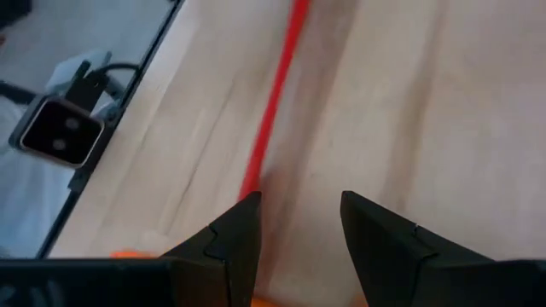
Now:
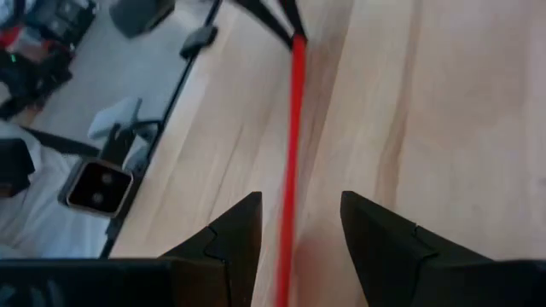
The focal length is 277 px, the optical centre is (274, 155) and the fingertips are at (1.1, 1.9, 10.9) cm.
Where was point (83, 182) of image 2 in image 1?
[41, 124]
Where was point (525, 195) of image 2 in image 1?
out of view
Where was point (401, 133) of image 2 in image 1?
[425, 92]
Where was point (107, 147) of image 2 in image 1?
[74, 85]
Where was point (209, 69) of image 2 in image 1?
[198, 14]
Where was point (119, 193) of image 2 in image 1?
[86, 142]
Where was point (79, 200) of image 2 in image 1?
[36, 145]
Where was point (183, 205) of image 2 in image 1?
[162, 161]
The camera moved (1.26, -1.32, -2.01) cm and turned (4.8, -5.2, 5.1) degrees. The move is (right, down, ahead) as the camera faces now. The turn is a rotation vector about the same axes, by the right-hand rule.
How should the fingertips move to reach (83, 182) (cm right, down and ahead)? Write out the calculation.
Same point in image 1: (41, 124)
Lens distortion: small
Corrected for the turn = (41, 124) rotated by (-4.8, 5.2, -5.1) degrees = (81, 167)
Shift in y = 167 - 182 = -15 px
Pixels from centre = 167 - 155 = 12 px
Depth = (focal length × move down - pixels from centre × move ahead) / shift = (277 × (-1.32) - 12 × (-2.01)) / (-15) = (-365.64 - (-24.12)) / (-15) = -341.52 / (-15) = 22.8 cm
Right of the camera ≈ -16.0 cm
Down from the camera ≈ 2.2 cm
Offset = (right, down, depth) - fingertips = (-16.0, 2.2, 22.8) - (1.1, 1.9, 10.9) = (-17.1, 0.3, 11.9) cm
If I closed now, would that point be between the fingertips? no
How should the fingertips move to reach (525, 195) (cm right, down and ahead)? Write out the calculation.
Same point in image 1: out of view, so can't triangulate
Depth by eye ≈ 10.1 cm
Right of the camera ≈ 9.3 cm
Down from the camera ≈ 1.5 cm
Offset = (right, down, depth) - fingertips = (9.3, 1.5, 10.1) - (1.1, 1.9, 10.9) = (8.2, -0.4, -0.8) cm
If I closed now, would that point be between the fingertips? no
